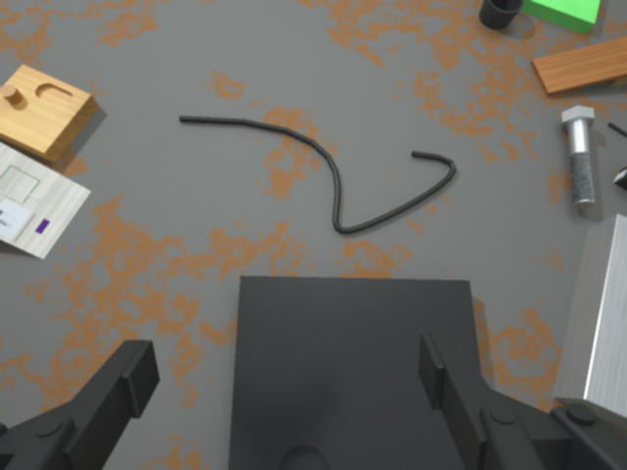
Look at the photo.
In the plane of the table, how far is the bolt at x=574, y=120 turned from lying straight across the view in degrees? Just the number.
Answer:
82
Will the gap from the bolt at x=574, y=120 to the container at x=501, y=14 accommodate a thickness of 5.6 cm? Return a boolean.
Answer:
true
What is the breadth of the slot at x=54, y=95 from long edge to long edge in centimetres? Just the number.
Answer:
1.7
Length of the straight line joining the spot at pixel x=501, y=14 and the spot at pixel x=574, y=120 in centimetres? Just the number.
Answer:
13.2
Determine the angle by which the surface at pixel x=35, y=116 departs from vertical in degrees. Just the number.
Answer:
90
